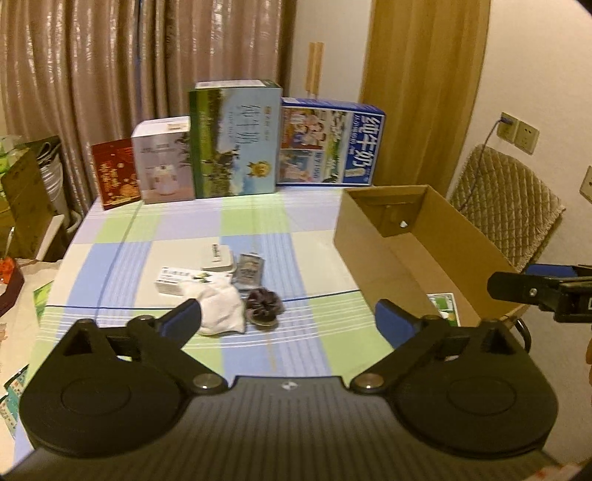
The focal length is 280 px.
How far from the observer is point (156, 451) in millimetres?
35

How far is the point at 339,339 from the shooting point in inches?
15.36

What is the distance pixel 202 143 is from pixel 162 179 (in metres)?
0.129

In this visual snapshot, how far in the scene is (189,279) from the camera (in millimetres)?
420

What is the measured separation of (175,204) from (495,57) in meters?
1.147

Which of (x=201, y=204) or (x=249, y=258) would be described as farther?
(x=201, y=204)

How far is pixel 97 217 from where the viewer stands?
21.99 inches

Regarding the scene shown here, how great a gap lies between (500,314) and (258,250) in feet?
1.557

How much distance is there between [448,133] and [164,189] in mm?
948

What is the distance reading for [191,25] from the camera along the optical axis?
40.94 inches

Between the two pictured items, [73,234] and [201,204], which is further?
[73,234]

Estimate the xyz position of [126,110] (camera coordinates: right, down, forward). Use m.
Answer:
(-0.880, -0.675, 1.203)

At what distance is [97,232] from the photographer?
51.7 cm

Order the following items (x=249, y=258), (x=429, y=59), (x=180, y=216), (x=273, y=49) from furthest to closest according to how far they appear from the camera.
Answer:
(x=273, y=49)
(x=429, y=59)
(x=180, y=216)
(x=249, y=258)

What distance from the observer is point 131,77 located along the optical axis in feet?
3.490

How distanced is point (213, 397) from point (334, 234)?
51.2cm

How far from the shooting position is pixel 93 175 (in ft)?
4.346

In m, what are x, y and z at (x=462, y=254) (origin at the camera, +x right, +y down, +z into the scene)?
(0.335, 0.037, 0.461)

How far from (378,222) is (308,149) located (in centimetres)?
26.4

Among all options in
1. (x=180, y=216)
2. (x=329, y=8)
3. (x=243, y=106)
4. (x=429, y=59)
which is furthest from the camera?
(x=329, y=8)

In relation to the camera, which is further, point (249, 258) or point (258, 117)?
point (258, 117)

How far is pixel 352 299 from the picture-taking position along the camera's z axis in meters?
0.453

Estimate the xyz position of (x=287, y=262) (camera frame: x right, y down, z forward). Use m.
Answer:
(-0.003, 0.050, 0.513)
